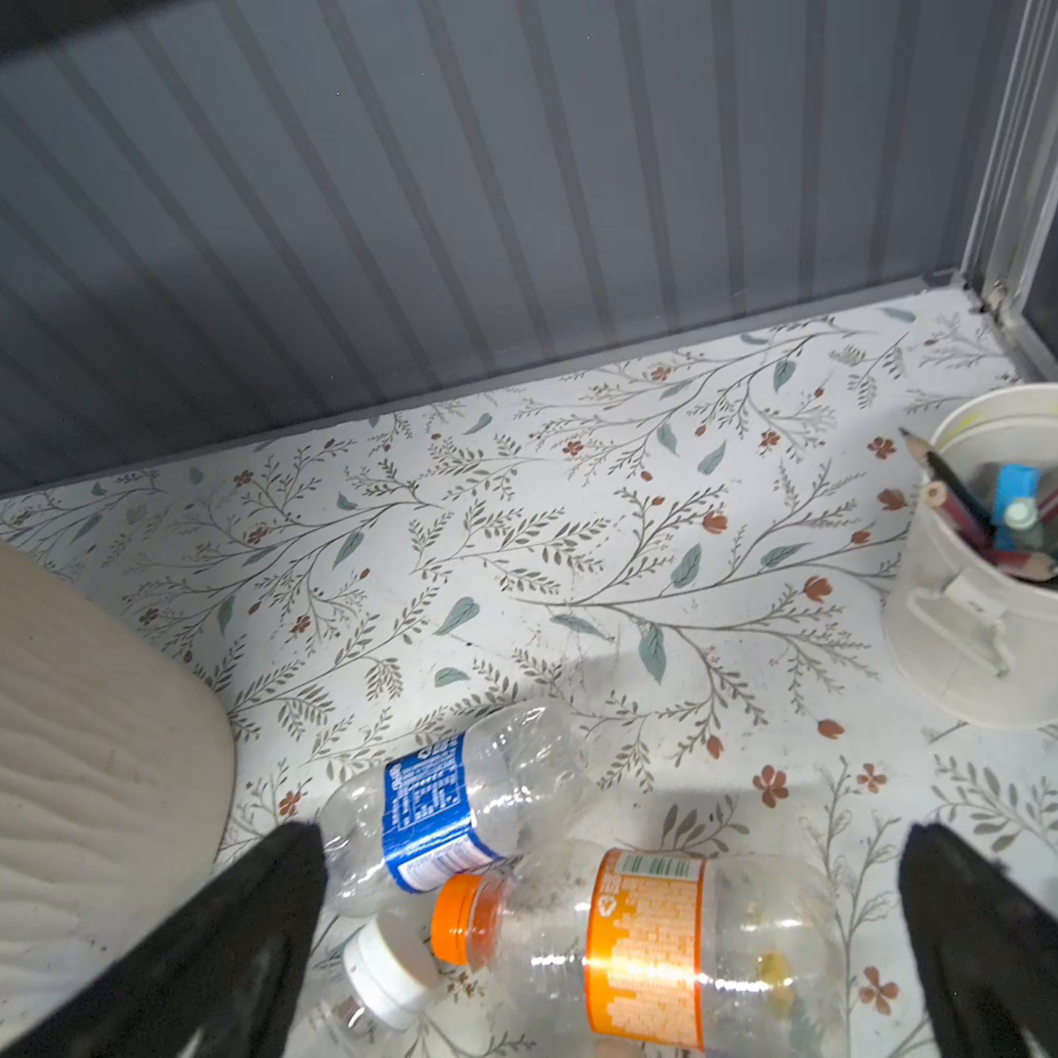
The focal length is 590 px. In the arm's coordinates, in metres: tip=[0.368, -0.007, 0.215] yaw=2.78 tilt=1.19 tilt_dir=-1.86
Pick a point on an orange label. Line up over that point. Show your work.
Orange label: pixel (647, 894)
Going straight down, the gripper lands at: (692, 964)
Error right in the picture ~ -0.014 m
Error up in the picture ~ 0.020 m
Picture right, in the arm's axes = (cos(yaw), sin(yaw)) = (cos(2.78), sin(2.78)) = (-0.935, 0.354)
Picture up, in the arm's axes = (-sin(yaw), cos(yaw)) = (-0.354, -0.935)
Move = error right * picture right + error up * picture up = -0.014 * (-0.935, 0.354) + 0.020 * (-0.354, -0.935) = (0.006, -0.024) m
New position = tip + move = (0.368, -0.007) + (0.006, -0.024) = (0.374, -0.031) m
Length of the move = sqrt(0.006**2 + (-0.024)**2) = 0.025 m
Lined up to begin with (within 0.02 m)? 0.025 >= 0.02, so no
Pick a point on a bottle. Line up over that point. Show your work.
Bottle: pixel (671, 949)
Going straight down, the gripper lands at: (692, 964)
Error right in the picture ~ -0.006 m
Error up in the picture ~ 0.004 m
Picture right, in the arm's axes = (cos(yaw), sin(yaw)) = (cos(2.78), sin(2.78)) = (-0.935, 0.354)
Picture up, in the arm's axes = (-sin(yaw), cos(yaw)) = (-0.354, -0.935)
Move = error right * picture right + error up * picture up = -0.006 * (-0.935, 0.354) + 0.004 * (-0.354, -0.935) = (0.004, -0.006) m
New position = tip + move = (0.368, -0.007) + (0.004, -0.006) = (0.372, -0.013) m
Length of the move = sqrt(0.004**2 + (-0.006)**2) = 0.007 m
Lined up to begin with (within 0.02 m)? 0.007 < 0.02, so yes
